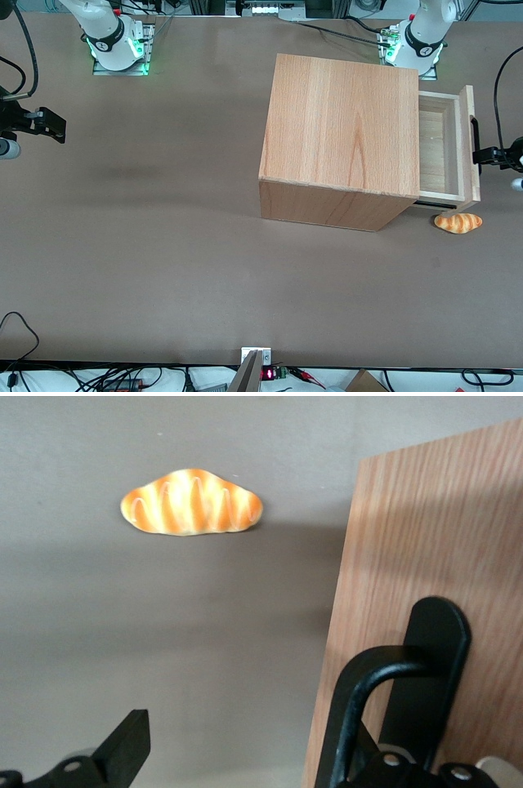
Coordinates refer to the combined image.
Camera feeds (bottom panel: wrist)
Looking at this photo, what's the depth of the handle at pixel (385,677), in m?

Its depth is about 0.126 m.

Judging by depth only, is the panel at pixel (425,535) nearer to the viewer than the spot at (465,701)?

no

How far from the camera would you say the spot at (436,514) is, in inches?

I'd say 5.5 in.

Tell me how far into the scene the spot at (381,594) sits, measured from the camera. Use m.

About 0.167 m.

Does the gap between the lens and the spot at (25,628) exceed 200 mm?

yes

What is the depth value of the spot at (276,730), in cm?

The camera is 43.4 cm from the spot at (276,730).

